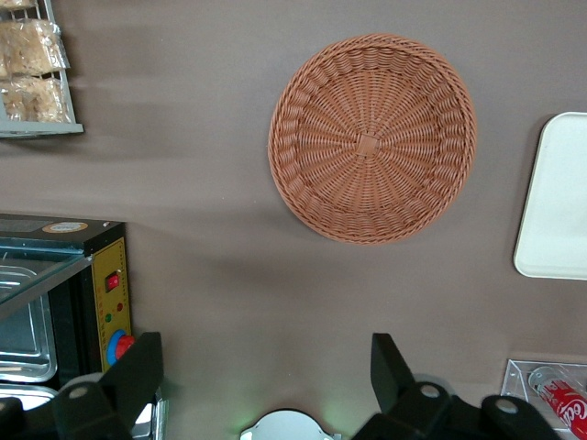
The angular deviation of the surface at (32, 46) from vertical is 86°.
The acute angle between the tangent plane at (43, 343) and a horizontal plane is 11°.
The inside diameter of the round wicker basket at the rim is 27.5 centimeters.
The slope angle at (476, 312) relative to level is 0°.
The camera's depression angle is 75°.
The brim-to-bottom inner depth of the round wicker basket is 4.6 centimeters.
